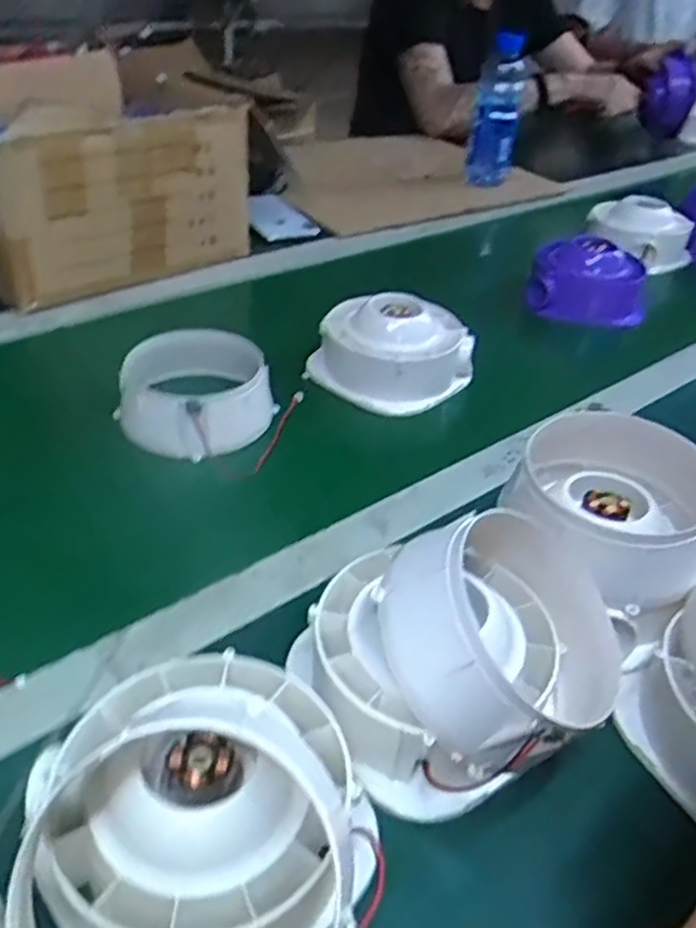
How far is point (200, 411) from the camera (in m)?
0.591
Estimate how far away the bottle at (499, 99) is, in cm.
114.9
